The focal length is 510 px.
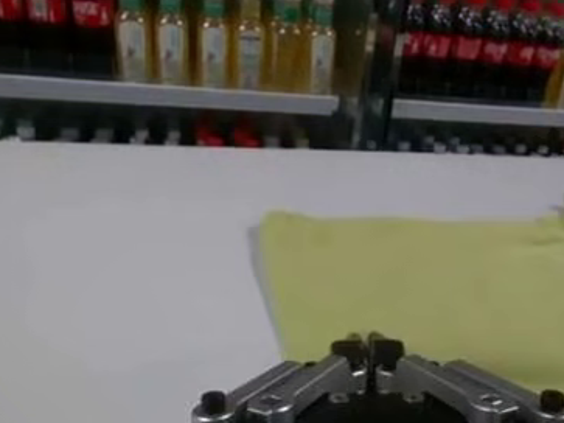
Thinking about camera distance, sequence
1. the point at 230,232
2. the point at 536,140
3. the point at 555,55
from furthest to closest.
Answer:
1. the point at 536,140
2. the point at 555,55
3. the point at 230,232

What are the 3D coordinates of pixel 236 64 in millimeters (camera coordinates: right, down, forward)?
(-87, -290, 1038)

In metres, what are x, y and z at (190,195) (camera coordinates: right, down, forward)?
(-0.078, -0.014, 0.457)

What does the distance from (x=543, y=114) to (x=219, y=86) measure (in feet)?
2.476

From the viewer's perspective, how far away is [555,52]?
3.728 ft

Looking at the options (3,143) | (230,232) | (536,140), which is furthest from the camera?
(536,140)

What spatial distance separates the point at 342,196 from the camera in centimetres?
48.1

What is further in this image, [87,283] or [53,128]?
[53,128]

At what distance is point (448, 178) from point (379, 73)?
49.1cm

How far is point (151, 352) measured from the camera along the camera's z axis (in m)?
0.285

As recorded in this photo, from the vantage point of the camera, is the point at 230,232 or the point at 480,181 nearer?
the point at 230,232

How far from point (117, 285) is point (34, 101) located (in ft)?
3.107

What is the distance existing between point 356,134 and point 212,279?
735mm

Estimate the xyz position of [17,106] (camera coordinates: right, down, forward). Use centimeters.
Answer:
(-55.9, -22.2, 115.5)

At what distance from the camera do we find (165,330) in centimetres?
30.1

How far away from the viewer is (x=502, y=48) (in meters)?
1.115

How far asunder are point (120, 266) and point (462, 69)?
99.5cm

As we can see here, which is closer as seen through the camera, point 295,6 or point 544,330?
point 544,330

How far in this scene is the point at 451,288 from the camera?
358mm

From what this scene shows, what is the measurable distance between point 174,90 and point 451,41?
1.958 ft

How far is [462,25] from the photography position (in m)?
1.085

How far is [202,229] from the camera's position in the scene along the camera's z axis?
40.7cm

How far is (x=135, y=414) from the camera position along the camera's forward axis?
24.8 centimetres
